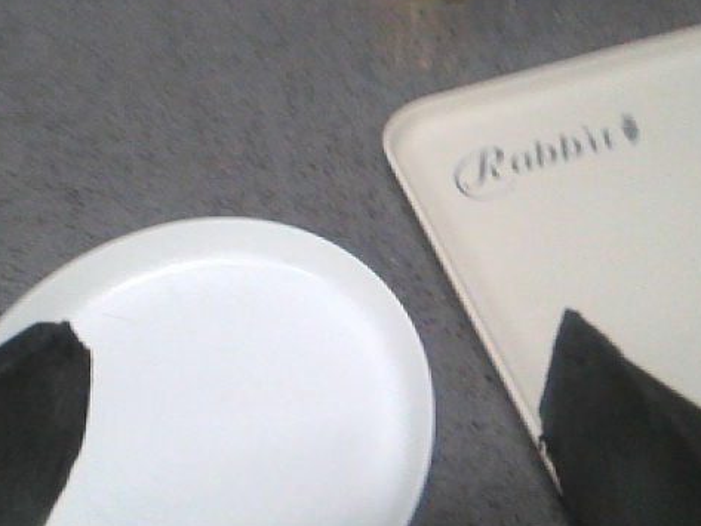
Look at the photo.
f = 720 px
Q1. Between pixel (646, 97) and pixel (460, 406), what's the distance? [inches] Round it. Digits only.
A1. 8

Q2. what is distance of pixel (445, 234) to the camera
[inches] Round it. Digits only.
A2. 13

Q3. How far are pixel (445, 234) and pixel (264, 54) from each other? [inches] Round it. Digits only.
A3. 7

